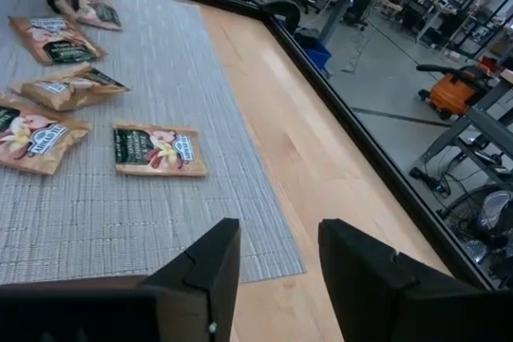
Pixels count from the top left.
With respect to the gripper, is the scattered sachets near (158, 150) located on the left or on the right?

left

How far in front of the end effector tip, along its axis, is the scattered sachets near (158, 150)? I need it in centimetres.

around 15.9 centimetres

